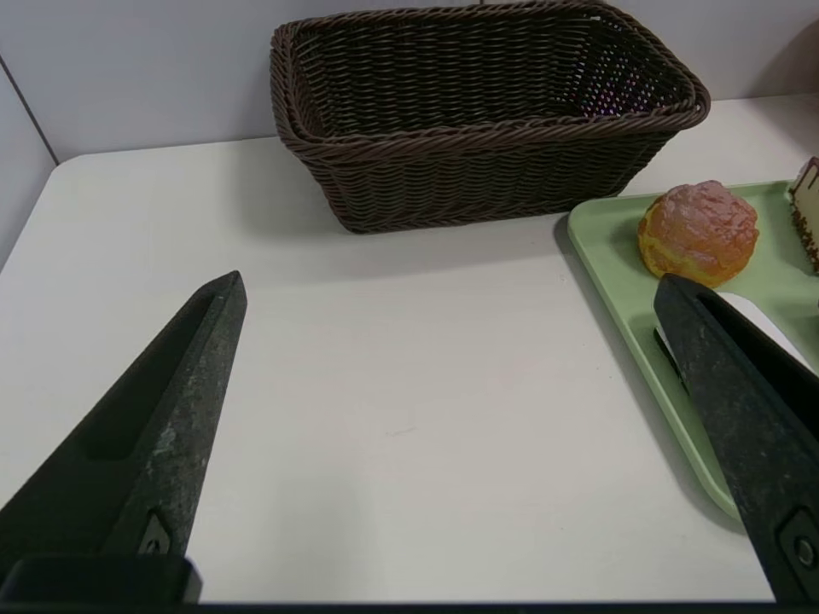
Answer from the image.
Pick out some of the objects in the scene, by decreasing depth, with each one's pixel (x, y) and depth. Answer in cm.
dark brown wicker basket: [402, 118], 51.1 cm
round pastry bun: [703, 233], 34.9 cm

